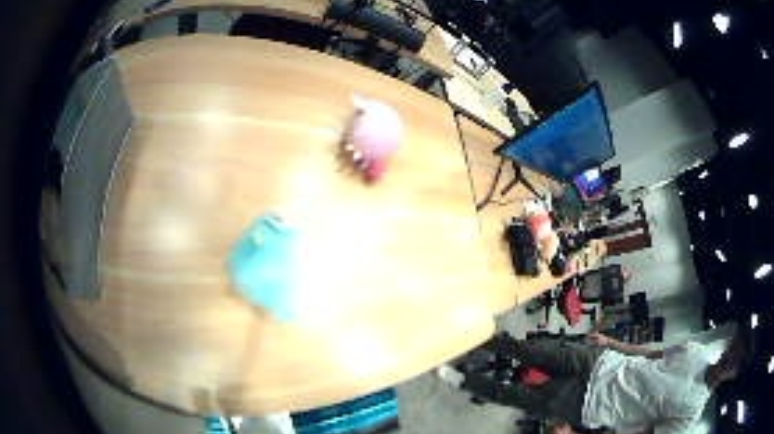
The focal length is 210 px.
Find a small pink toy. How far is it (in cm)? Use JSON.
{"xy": [371, 137], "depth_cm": 34.9}
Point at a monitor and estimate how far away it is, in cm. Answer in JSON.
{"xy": [566, 146], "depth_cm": 65.5}
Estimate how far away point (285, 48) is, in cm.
36.1
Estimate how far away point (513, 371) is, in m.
1.128
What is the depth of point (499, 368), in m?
1.310
